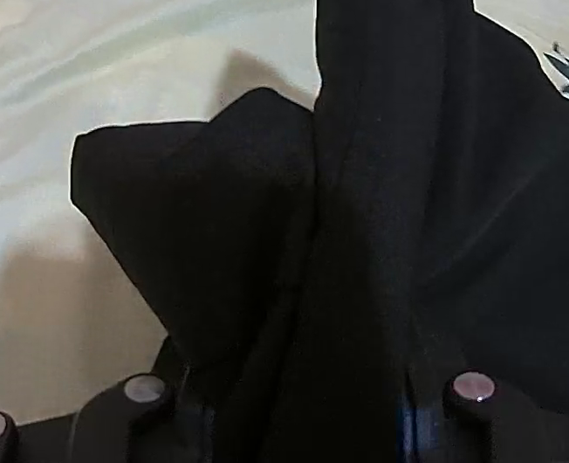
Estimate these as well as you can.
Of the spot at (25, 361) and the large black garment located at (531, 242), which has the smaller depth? the large black garment located at (531, 242)
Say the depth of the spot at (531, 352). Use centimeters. 13.9 cm
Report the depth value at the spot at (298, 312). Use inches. 3.9 in
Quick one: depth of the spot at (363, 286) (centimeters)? 9.9 cm
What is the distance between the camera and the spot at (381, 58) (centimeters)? 12.0 cm
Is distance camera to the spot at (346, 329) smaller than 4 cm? no
